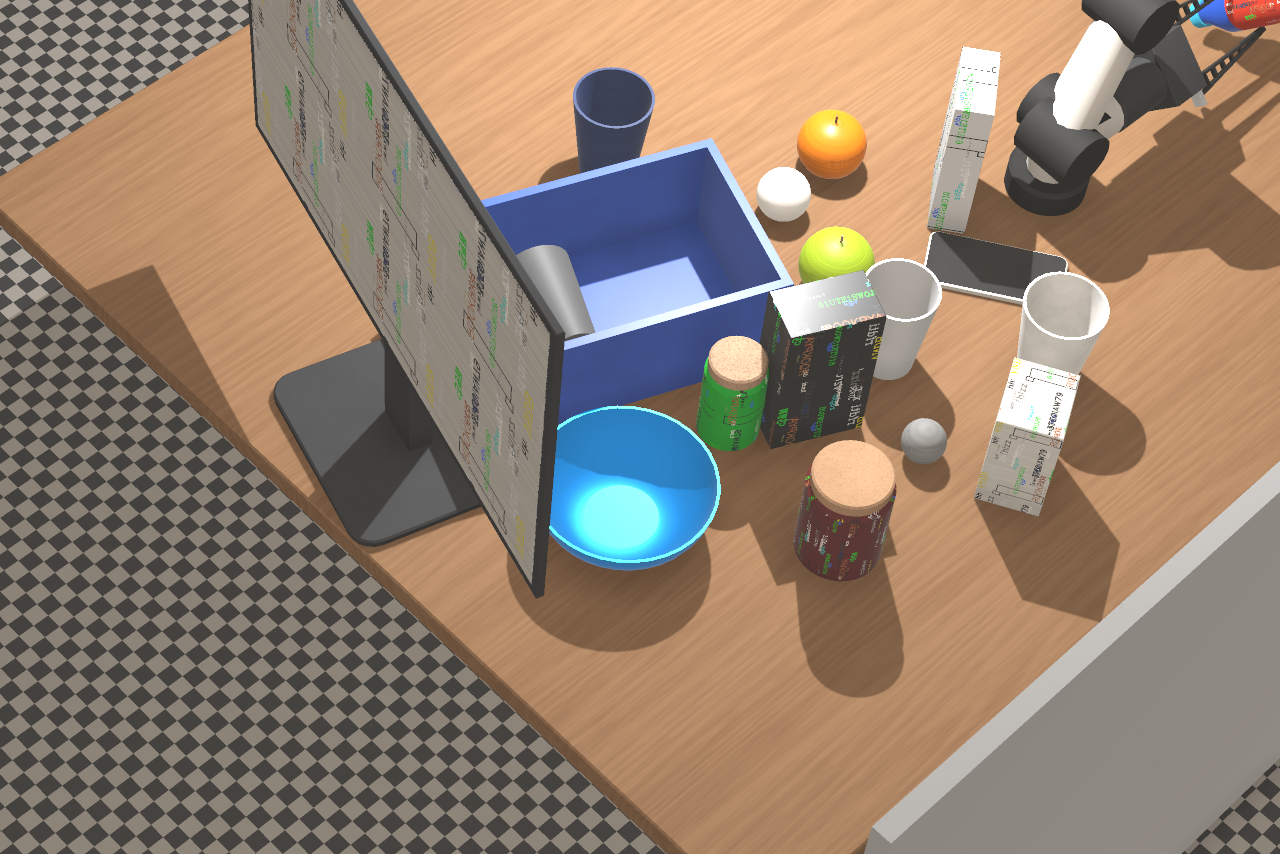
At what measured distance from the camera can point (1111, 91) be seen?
9.297 ft

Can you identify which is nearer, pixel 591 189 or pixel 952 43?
pixel 591 189

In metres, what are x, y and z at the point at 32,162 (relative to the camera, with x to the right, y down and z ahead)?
(-0.629, -0.274, 2.899)

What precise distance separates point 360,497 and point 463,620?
16.4 cm

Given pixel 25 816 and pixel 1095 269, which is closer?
pixel 1095 269

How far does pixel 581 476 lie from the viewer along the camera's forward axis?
2.703m

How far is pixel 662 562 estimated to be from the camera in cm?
260.6

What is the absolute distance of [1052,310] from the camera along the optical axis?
280.1cm

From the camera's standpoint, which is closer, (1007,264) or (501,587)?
(501,587)

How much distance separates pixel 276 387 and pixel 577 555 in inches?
14.31

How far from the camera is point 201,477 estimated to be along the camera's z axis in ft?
11.278

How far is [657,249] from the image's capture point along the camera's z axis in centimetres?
288.7

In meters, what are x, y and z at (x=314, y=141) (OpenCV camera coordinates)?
(-0.300, -0.263, 2.579)

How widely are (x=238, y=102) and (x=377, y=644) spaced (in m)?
0.704

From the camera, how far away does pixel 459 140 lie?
2959mm

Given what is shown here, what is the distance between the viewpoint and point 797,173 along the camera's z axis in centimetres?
289.5

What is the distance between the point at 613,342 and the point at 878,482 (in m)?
0.294

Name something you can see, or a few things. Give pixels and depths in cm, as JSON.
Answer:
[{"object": "monitor", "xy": [417, 296], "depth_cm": 245.5}, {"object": "jar", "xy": [732, 393], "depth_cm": 266.7}]
